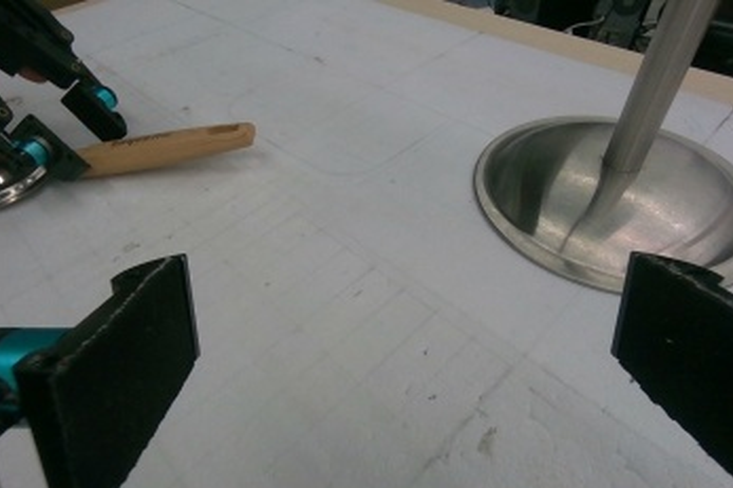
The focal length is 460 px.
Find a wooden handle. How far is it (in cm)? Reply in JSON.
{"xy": [148, 153], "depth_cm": 27.8}
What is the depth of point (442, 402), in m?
0.177
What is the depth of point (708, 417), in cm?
7.2
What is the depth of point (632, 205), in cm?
23.5
